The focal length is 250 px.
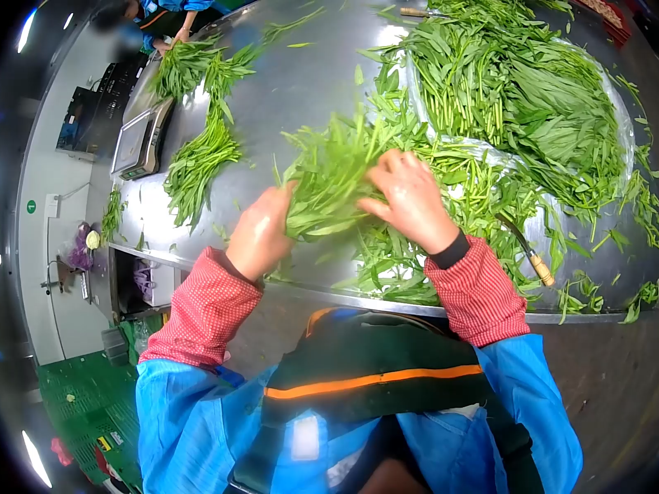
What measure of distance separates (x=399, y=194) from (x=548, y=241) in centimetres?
38.1

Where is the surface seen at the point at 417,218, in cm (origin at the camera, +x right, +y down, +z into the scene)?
(10.7, -3.5, 29.6)

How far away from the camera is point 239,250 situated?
31.2 centimetres

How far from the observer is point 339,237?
1.824 ft

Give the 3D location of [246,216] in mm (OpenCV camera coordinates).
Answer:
(-108, -39, 316)

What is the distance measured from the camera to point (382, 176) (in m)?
0.315

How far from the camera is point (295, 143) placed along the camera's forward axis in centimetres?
38.7

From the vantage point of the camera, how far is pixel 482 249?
0.270m

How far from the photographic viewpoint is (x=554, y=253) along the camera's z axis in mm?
374

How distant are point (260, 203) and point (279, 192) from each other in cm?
2.9

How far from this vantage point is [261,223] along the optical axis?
30.8cm

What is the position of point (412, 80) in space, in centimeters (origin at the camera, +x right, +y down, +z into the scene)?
(17.7, -36.8, 44.6)

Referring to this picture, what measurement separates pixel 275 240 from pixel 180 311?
0.534 ft

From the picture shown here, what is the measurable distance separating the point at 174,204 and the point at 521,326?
0.967 metres

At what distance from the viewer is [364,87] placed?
529 mm

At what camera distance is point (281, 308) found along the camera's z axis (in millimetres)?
1580

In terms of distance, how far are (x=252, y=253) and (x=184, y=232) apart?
0.616 meters
